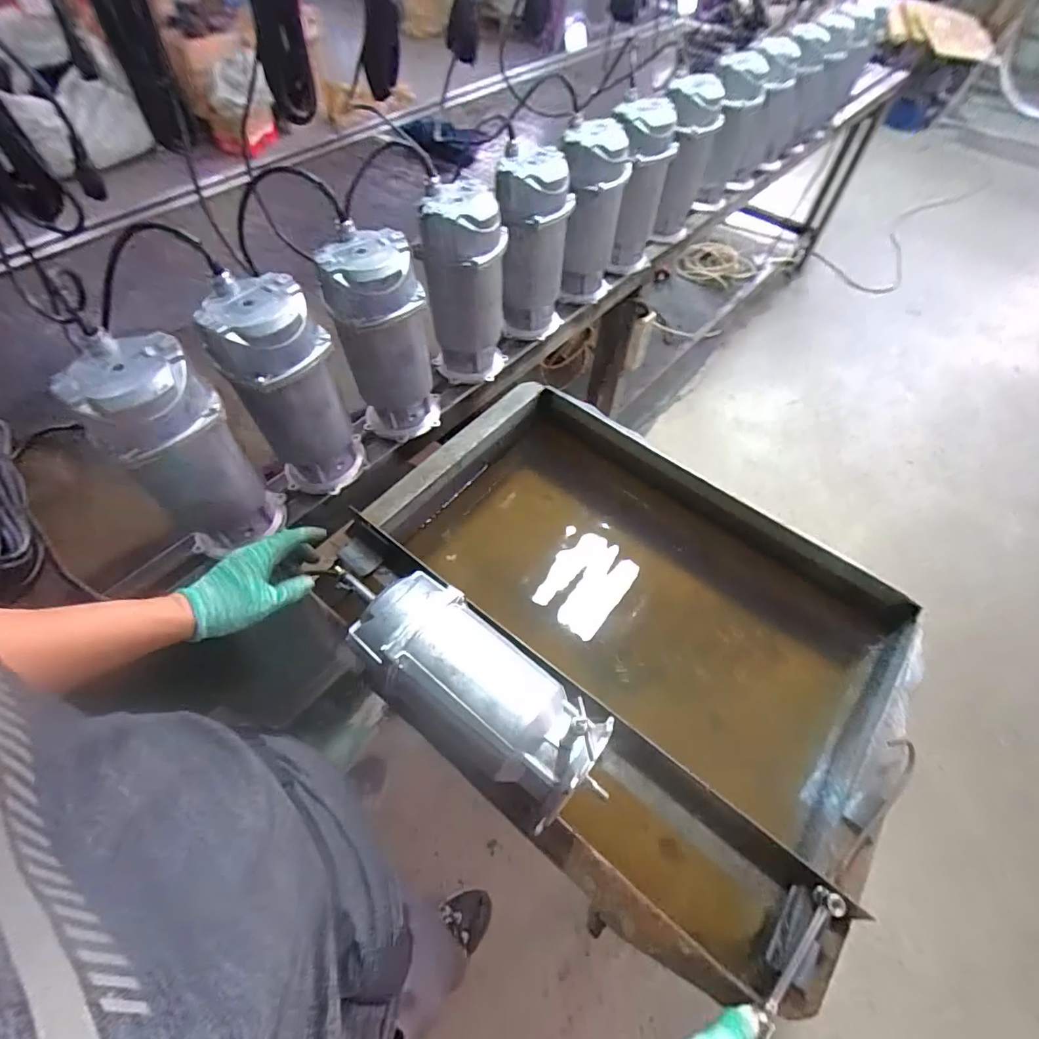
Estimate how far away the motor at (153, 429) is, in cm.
64.0
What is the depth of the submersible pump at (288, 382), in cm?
70.3
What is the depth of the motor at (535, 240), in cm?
93.7
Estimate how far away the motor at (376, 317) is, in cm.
77.6
